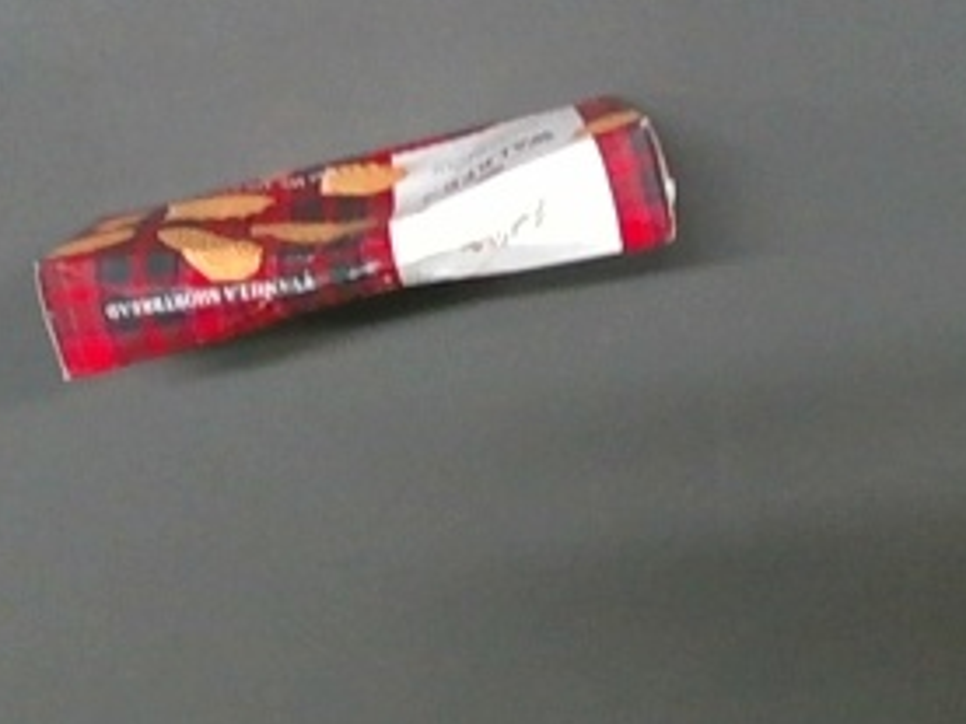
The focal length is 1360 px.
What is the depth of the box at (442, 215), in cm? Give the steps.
Actual span ≈ 21.2 cm
Edge pixels: (39, 307), (667, 165)
Span in pixels = √((667 − 39)² + (307 − 165)²) = 644 px
Distance = focal length × actual span ÷ span in pixels = 1360 × 21.2 ÷ 644 = 44.8 cm
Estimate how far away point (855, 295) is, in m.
0.545
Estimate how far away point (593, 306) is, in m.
0.550
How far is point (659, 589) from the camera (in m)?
0.573
